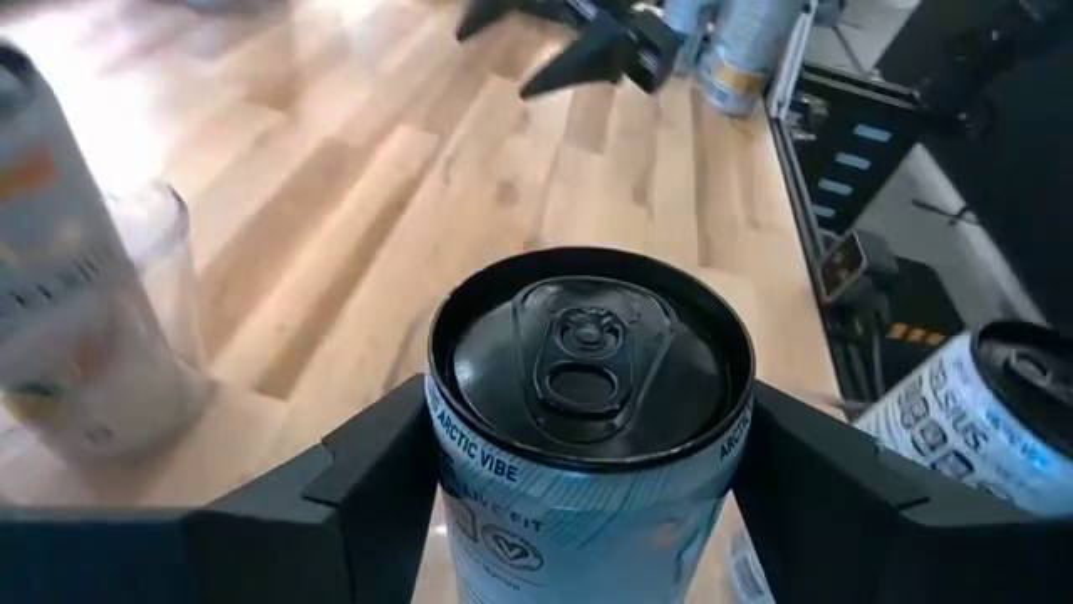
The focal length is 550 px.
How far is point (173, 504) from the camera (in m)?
0.23
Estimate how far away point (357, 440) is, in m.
0.07
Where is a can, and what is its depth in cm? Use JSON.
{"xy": [590, 374], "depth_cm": 9.1}
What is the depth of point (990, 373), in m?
0.15
